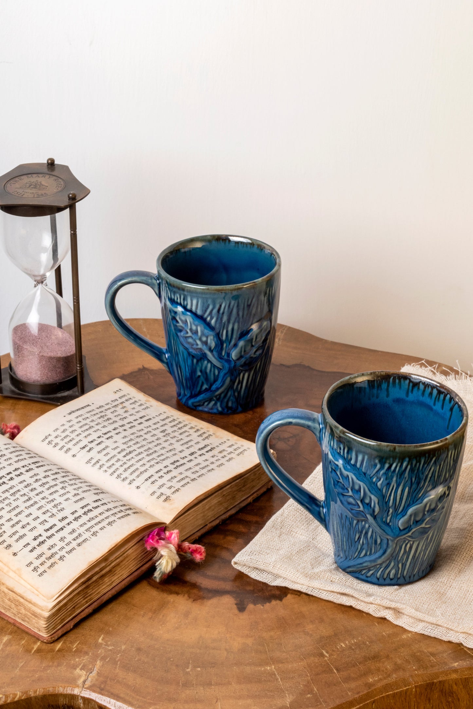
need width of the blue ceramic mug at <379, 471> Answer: Something like 11.1 cm.
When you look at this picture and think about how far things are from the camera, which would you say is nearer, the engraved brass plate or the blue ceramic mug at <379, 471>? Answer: The blue ceramic mug is closer to the camera.
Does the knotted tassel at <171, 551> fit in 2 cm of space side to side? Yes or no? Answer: No
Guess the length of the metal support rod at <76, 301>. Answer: 13.5 cm, roughly.
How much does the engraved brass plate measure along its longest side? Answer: Maybe 4.0 cm.
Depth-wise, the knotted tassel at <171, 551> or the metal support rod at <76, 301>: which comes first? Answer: The knotted tassel is nearer.
